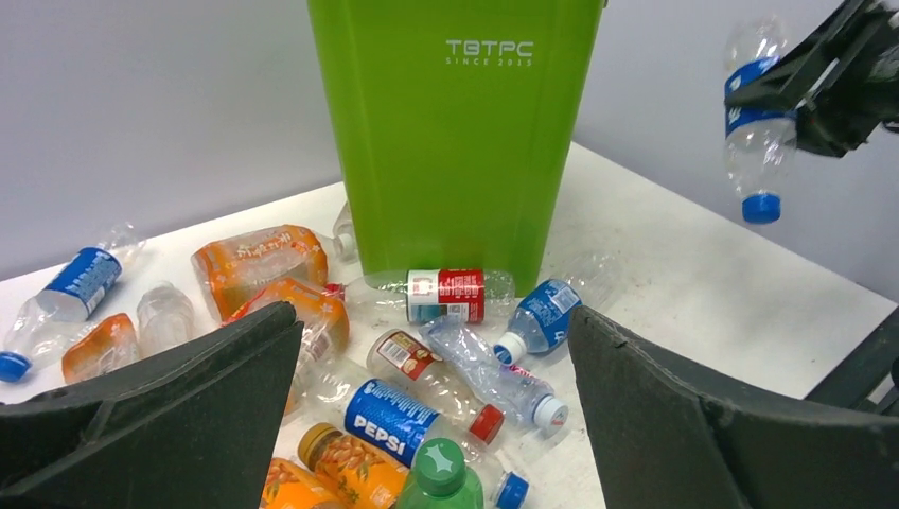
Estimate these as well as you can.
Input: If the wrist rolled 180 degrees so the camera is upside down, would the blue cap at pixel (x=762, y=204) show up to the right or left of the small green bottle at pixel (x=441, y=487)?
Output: left
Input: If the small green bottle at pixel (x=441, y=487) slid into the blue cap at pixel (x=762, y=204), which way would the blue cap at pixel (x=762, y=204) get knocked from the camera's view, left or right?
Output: right
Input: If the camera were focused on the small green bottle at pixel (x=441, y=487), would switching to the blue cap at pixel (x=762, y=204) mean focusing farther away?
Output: yes
